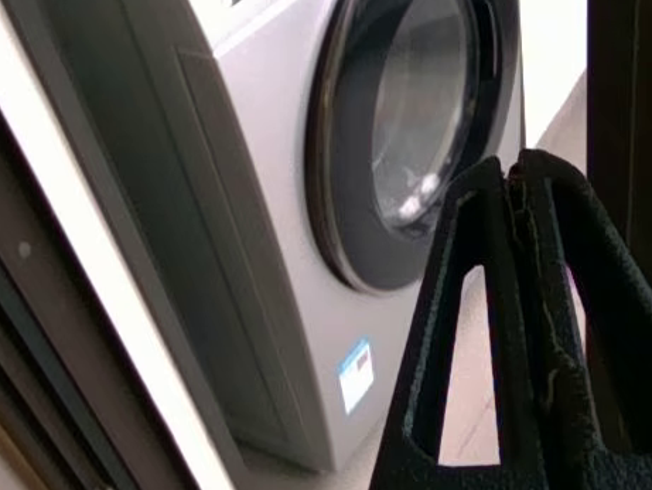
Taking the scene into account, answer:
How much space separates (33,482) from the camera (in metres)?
0.85

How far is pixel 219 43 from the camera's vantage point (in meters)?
0.78

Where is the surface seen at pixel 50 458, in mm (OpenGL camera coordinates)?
(-234, -183, -822)

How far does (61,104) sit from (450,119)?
0.64m

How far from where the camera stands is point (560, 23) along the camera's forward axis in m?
1.55

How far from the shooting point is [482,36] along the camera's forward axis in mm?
1229

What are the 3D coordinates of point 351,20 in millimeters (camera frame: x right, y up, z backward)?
(27, 225, -910)

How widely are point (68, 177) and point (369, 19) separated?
0.36 m

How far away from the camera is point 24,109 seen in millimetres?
709

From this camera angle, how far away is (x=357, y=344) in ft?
3.75

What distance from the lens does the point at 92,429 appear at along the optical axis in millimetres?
836

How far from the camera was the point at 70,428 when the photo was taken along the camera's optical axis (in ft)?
2.70

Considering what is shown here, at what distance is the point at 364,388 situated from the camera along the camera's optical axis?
3.950 feet

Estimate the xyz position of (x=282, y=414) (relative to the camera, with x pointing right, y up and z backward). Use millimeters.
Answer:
(-53, -219, -1203)
